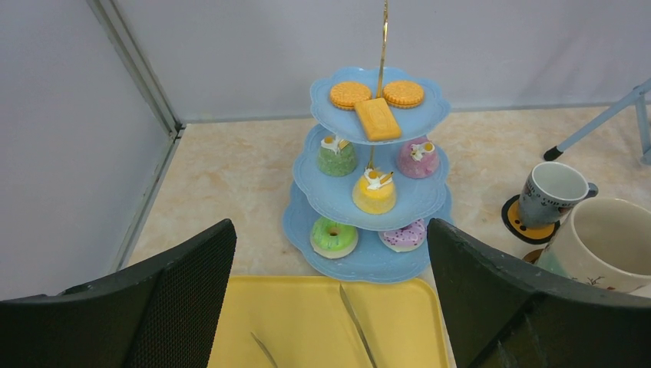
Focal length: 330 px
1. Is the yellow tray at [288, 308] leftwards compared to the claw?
Yes.
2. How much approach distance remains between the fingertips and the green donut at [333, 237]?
That'd be 16.2 cm.
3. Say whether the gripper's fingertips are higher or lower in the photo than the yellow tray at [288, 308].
In the photo, the gripper's fingertips appear higher than the yellow tray at [288, 308].
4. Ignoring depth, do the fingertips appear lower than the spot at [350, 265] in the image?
No.
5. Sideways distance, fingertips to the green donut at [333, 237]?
Around 0.3 cm right.
